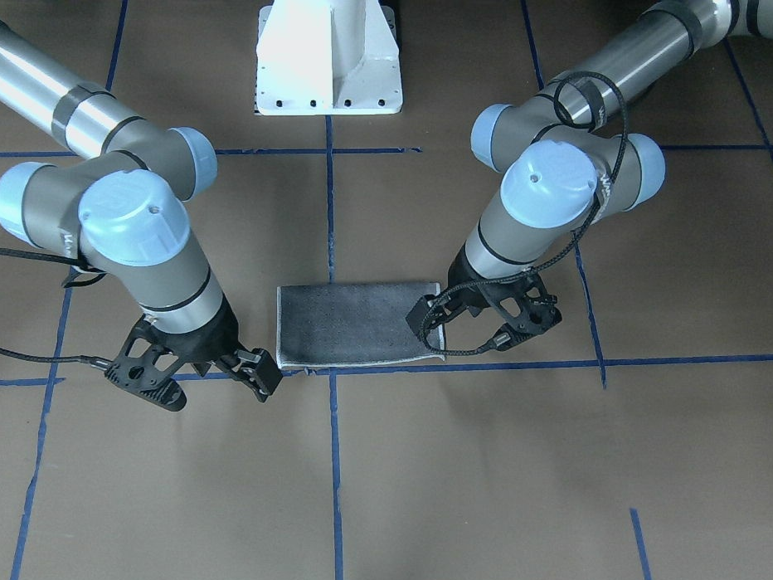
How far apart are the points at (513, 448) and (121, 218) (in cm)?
59.6
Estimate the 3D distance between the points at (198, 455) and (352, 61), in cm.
71.8
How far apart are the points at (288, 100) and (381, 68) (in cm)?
18.8
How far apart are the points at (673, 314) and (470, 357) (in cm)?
33.2
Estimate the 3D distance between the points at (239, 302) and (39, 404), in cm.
30.8
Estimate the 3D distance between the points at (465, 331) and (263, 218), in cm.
37.3
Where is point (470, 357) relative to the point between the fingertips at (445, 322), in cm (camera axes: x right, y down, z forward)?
4.5, 5.4, 5.9
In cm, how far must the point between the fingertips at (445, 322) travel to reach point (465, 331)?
9.4
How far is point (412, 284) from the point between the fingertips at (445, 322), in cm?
11.3
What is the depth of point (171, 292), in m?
0.506
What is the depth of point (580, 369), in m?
0.850
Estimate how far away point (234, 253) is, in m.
0.910
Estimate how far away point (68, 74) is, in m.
0.629
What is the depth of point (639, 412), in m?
0.829
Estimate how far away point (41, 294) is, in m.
0.857
